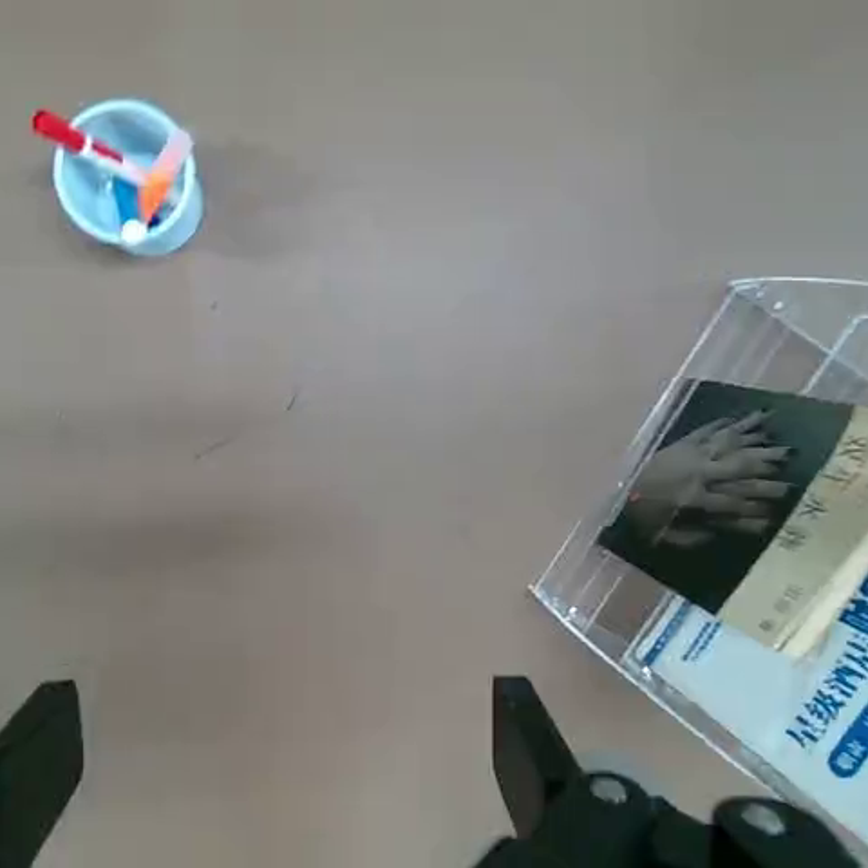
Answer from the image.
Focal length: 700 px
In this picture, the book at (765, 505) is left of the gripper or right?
right

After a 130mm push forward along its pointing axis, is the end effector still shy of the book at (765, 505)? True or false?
true

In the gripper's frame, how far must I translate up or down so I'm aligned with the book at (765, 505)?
down 27mm

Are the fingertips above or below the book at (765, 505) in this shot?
below

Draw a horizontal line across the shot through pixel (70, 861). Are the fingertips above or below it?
above

